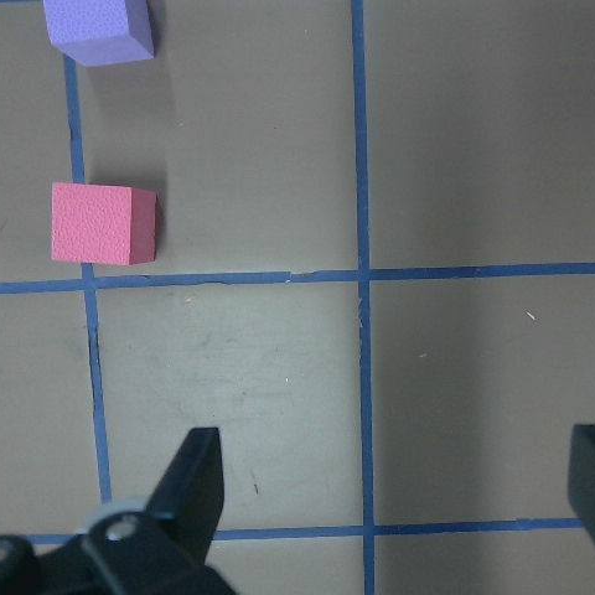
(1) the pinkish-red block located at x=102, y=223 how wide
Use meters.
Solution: About 0.077 m.
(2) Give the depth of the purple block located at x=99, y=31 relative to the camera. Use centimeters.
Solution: About 41.8 cm.
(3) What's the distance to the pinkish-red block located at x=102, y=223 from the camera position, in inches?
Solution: About 17.3 in.
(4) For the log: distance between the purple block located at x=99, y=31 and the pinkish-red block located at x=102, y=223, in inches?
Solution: About 5.5 in.
